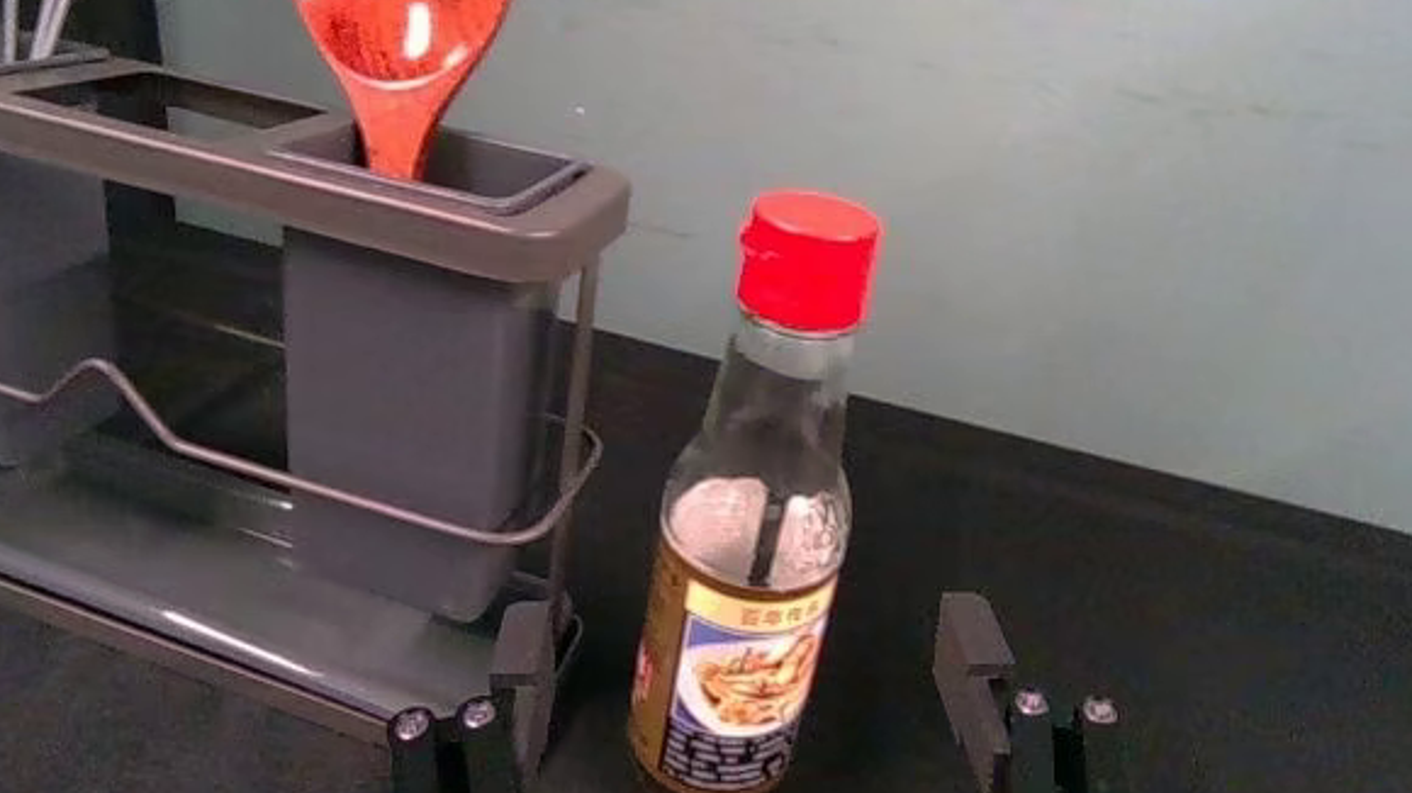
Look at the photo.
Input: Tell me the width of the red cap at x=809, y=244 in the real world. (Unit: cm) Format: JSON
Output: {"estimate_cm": 2.7}
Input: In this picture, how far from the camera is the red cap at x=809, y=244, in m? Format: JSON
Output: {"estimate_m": 0.195}
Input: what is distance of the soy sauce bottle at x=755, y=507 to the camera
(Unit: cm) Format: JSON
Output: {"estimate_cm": 21.9}
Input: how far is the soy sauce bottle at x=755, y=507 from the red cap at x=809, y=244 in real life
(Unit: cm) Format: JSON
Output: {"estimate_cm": 6.5}
